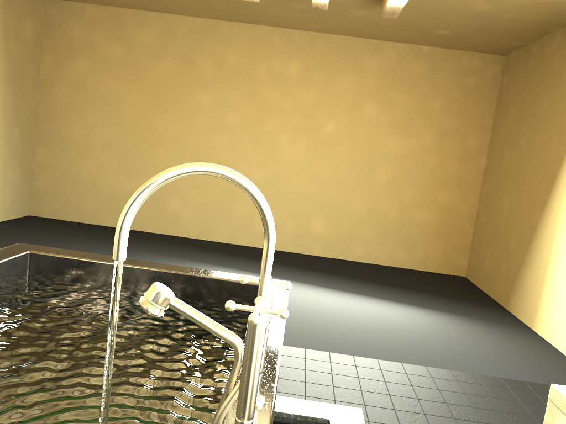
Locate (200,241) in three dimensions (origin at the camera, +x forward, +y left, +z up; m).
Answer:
(6.00, 1.01, -0.45)

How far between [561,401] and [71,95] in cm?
586

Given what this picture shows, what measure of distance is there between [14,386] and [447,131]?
5523 mm

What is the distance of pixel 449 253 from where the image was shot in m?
5.98

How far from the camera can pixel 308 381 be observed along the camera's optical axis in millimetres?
2702

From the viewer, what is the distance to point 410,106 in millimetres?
5820

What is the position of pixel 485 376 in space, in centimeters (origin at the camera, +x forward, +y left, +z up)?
(309, -127, -109)

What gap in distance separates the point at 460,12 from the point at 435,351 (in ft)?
9.72

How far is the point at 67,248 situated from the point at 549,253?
14.5 ft

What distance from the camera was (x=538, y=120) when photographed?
465 centimetres

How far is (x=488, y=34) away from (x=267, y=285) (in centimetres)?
495

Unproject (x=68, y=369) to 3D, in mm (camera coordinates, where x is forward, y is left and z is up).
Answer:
(1222, 535, -412)

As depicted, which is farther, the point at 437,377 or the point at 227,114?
the point at 227,114

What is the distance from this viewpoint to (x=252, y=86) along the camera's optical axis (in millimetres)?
5883

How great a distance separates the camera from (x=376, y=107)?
19.2 ft

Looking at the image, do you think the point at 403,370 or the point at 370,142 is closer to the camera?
the point at 403,370

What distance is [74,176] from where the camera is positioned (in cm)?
610

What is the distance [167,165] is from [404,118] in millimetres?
2921

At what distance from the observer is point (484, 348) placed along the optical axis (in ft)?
11.8

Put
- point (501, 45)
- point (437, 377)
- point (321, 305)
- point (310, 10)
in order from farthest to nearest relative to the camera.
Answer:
1. point (501, 45)
2. point (310, 10)
3. point (321, 305)
4. point (437, 377)

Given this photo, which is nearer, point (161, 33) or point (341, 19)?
point (341, 19)

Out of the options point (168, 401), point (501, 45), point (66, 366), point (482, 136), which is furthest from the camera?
point (482, 136)

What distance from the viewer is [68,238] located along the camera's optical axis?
17.2 ft
